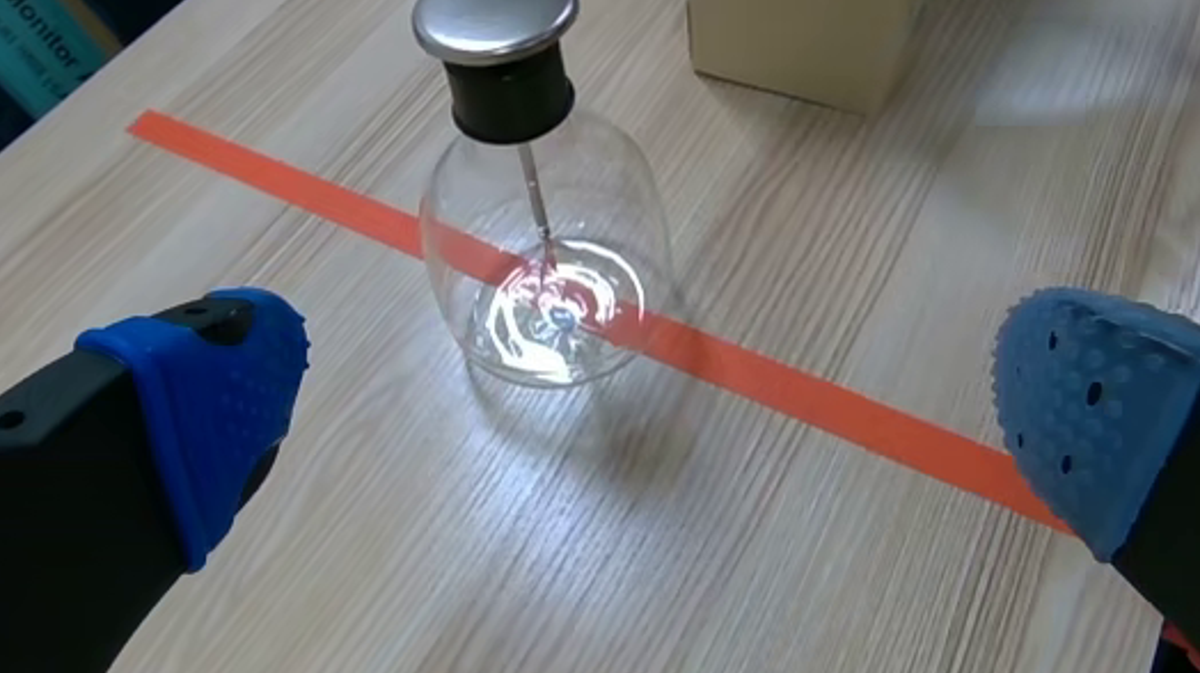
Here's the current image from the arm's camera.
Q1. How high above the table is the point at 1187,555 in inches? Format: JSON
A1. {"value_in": 8.7}

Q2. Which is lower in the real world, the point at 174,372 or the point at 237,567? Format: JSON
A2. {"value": "point at 237,567"}

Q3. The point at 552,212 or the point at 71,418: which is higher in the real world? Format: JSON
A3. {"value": "point at 71,418"}

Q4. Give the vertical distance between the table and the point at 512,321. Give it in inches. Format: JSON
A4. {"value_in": 1.9}

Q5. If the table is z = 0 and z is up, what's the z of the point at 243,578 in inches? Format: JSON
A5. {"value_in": 0.0}

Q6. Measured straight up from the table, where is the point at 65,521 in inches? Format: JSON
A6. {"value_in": 9.6}

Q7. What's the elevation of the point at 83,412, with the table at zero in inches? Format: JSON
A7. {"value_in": 9.8}

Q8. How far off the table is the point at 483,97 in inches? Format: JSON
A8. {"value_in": 5.3}

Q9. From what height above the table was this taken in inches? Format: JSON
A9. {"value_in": 12.2}

